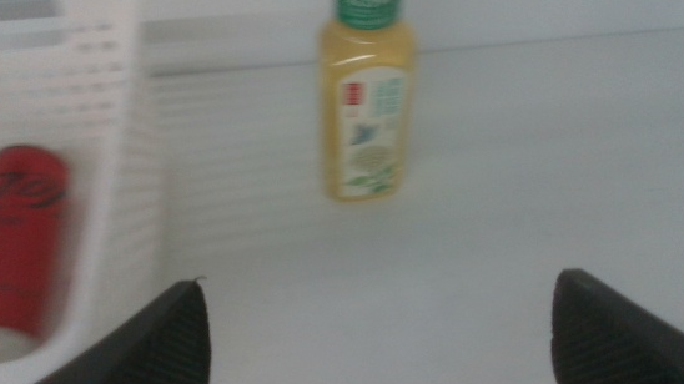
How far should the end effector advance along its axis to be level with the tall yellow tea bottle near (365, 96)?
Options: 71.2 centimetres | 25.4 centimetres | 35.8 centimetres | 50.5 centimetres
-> 25.4 centimetres
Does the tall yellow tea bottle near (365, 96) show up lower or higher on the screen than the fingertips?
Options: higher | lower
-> higher
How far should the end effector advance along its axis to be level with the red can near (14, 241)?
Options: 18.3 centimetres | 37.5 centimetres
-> 18.3 centimetres
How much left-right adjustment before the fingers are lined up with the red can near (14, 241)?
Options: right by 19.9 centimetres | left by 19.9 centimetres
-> left by 19.9 centimetres
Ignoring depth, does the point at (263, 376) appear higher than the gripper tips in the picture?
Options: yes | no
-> no
